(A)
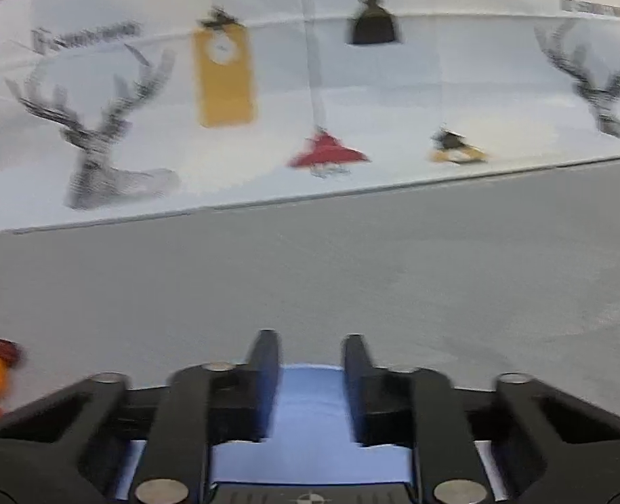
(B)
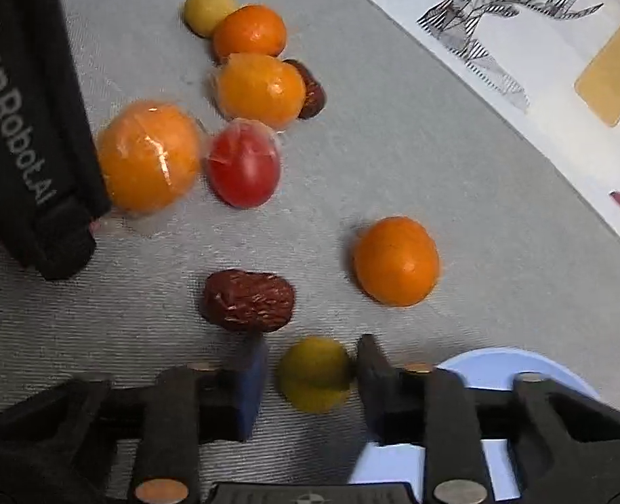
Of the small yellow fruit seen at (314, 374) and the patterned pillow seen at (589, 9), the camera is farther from the patterned pillow.
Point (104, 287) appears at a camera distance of 16.5cm.
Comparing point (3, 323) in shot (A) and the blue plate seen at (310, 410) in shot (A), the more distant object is point (3, 323) in shot (A).
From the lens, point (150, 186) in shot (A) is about 51.0cm away.
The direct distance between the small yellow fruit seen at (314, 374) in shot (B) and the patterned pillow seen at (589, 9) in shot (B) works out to 46.1cm.
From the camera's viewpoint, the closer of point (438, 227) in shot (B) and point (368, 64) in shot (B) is point (438, 227) in shot (B).
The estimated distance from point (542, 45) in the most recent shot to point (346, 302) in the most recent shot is 37.3cm.
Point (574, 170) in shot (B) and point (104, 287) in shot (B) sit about 39.2cm from each other.
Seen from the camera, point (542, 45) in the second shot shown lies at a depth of 42.7cm.
